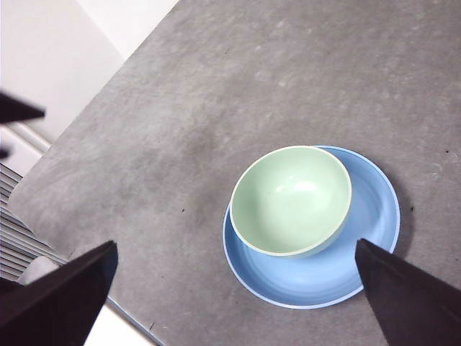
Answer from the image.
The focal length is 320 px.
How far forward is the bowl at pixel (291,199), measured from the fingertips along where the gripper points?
around 265 millimetres
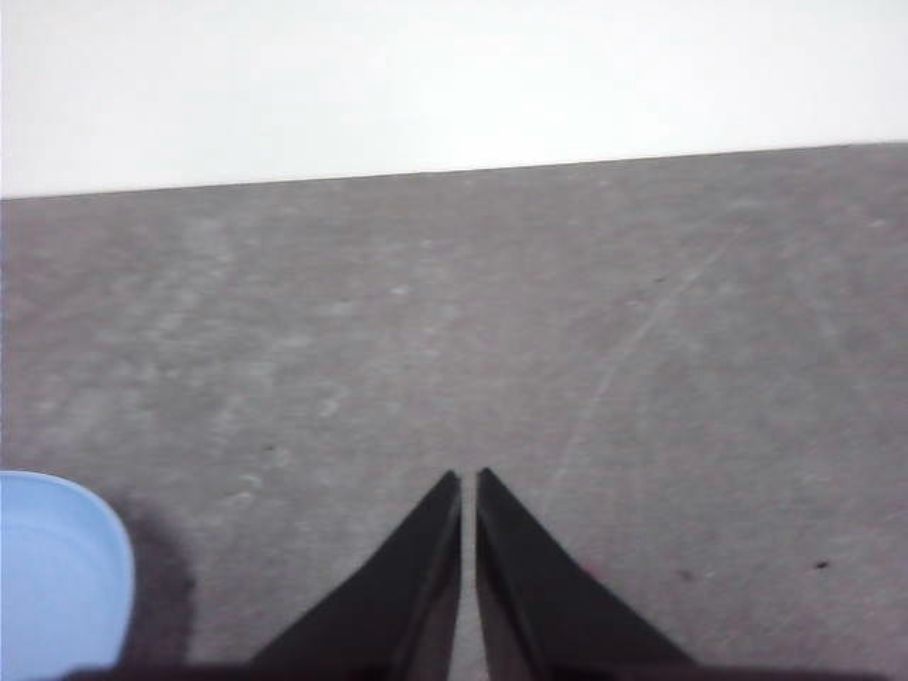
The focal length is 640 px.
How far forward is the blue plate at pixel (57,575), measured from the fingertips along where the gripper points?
around 104 millimetres
